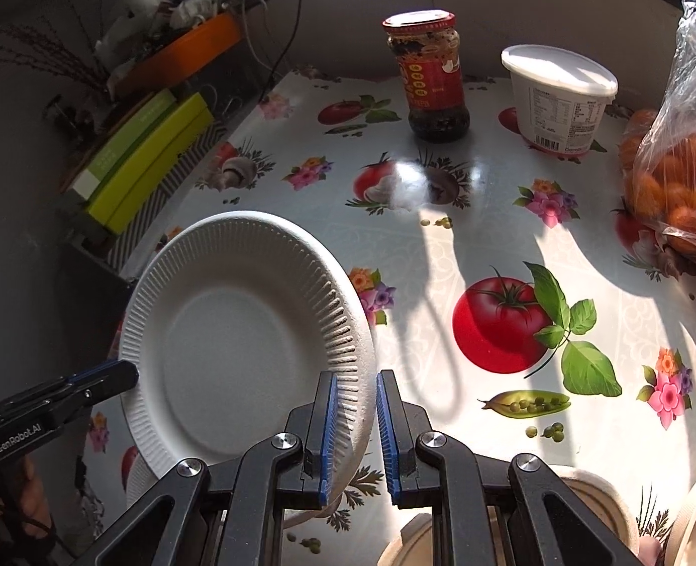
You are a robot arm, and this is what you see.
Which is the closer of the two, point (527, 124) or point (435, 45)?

point (435, 45)

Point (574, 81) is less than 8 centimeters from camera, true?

no

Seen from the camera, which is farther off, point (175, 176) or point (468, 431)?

point (175, 176)

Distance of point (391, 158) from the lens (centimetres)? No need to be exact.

30 centimeters

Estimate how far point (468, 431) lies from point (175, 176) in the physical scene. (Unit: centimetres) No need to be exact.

54 centimeters

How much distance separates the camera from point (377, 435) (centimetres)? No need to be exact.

17 centimeters

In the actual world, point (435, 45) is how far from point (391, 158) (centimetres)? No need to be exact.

13 centimeters

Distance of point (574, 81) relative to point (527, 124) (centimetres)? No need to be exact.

8 centimeters

